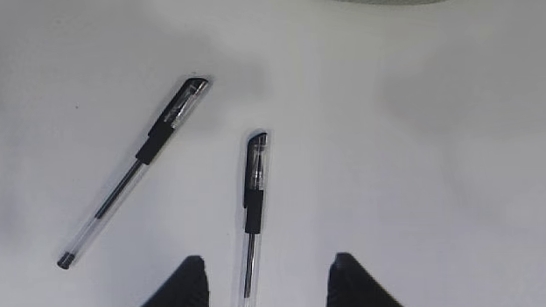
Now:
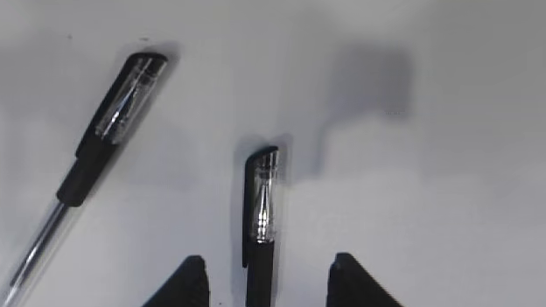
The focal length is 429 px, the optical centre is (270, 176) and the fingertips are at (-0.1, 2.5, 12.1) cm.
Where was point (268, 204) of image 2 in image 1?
[260, 167]
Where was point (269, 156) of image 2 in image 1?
[262, 139]
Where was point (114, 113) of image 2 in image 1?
[177, 111]
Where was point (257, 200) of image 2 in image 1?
[254, 165]
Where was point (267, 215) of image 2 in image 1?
[260, 173]
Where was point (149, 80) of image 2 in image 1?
[197, 93]
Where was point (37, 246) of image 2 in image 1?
[117, 189]
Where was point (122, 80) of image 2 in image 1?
[181, 92]
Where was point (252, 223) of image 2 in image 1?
[251, 178]
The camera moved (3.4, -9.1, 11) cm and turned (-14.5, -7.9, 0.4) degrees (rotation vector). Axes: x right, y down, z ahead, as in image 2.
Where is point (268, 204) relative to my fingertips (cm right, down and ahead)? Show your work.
Same point in image 1: (260, 167)
Lens distortion: small
With the camera's turn undone = (260, 167) rotated by (14.5, 7.9, -0.4) degrees = (320, 55)
Parallax in y = 55 - 204 = -149 px
Pixels from centre = 55 - 176 = -121 px
Depth = (focal length * move down - pixels from centre * move ahead) / parallax = (429 * (-9.1) - (-121) * 11) / (-149) = (-3903.9 - (-1331)) / (-149) = -2572.9 / (-149) = 17.3 cm
Right of the camera = (x - centre x) * depth / focal length = (268 - 270) * 17.3 / 429 = -0.1 cm
Down from the camera = (y - centre y) * depth / focal length = (204 - 176) * 17.3 / 429 = 1.1 cm
From the fingertips = (right, down, depth) - fingertips = (-0.1, 1.1, 17.3) - (-0.1, 2.5, 12.1) = (0.0, -1.4, 5.2) cm
Would closing now pinch that exact spot? no
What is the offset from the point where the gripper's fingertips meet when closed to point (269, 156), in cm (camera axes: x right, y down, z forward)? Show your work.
Same point in image 1: (262, 139)
Lens distortion: small
With the camera's turn undone = (262, 139) rotated by (14.5, 7.9, -0.4) degrees = (322, 24)
Parallax in y = 24 - 156 = -132 px
Pixels from centre = 24 - 176 = -152 px
Depth = (focal length * move down - pixels from centre * move ahead) / parallax = (429 * (-9.1) - (-152) * 11) / (-132) = (-3903.9 - (-1672)) / (-132) = -2231.9 / (-132) = 16.9 cm
Right of the camera = (x - centre x) * depth / focal length = (269 - 270) * 16.9 / 429 = 0.0 cm
Down from the camera = (y - centre y) * depth / focal length = (156 - 176) * 16.9 / 429 = -0.8 cm
From the fingertips = (right, down, depth) - fingertips = (0.0, -0.8, 16.9) - (-0.1, 2.5, 12.1) = (0.1, -3.3, 4.8) cm
Would closing now pinch that exact spot? no
